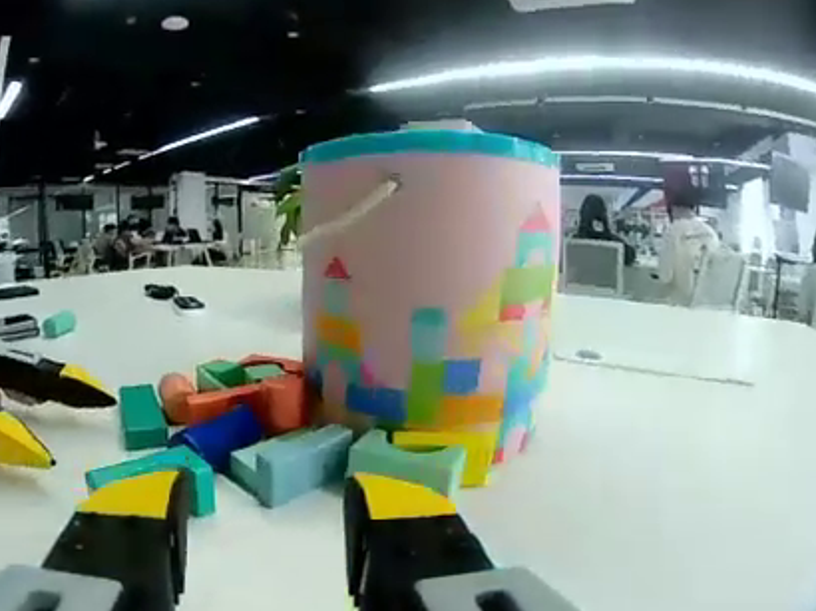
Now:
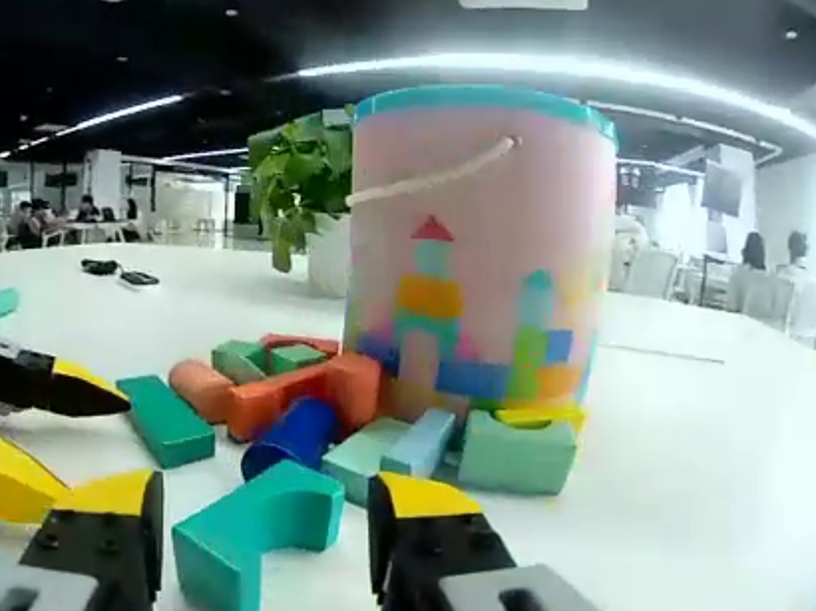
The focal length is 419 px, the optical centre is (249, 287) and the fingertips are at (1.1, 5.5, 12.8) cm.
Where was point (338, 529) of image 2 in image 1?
[215, 502]
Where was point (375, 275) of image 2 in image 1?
[308, 308]
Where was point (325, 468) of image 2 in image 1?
[230, 460]
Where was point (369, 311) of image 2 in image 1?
[308, 339]
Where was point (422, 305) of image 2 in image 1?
[332, 336]
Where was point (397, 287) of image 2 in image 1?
[317, 320]
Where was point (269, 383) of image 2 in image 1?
[219, 393]
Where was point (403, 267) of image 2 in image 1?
[319, 303]
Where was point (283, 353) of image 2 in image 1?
[251, 371]
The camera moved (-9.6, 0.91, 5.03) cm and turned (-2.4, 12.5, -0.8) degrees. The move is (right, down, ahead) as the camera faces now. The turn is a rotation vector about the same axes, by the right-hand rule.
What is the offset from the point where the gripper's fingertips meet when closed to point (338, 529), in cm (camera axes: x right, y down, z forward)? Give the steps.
Match in image 1: (215, 502)
Lens distortion: too large to triangulate
Estimated depth ≈ 13.9 cm
Right of the camera ≈ 3.4 cm
Down from the camera ≈ 9.3 cm
Offset = (right, down, depth) - fingertips = (3.4, 9.3, 13.9) - (1.1, 5.5, 12.8) = (2.3, 3.8, 1.1) cm
Between the fingers? no
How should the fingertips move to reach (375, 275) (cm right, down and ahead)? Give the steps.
Match in image 1: (308, 308)
Lens distortion: small
With the camera's turn undone = (308, 308) rotated by (2.4, -12.5, 0.8) degrees = (216, 290)
Parallax in x = 216 - 375 = -159 px
Pixels from centre = 216 - 249 = -33 px
Depth = (focal length * move right - pixels from centre * move ahead) / parallax = (419 * (-9.6) - (-33) * 5.03) / (-159) = (-4022.4 - (-165.99)) / (-159) = -3856.41 / (-159) = 24.3 cm
Right of the camera ≈ 7.5 cm
Down from the camera ≈ -0.7 cm
Offset = (right, down, depth) - fingertips = (7.5, -0.7, 24.3) - (1.1, 5.5, 12.8) = (6.4, -6.2, 11.5) cm
Between the fingers? no
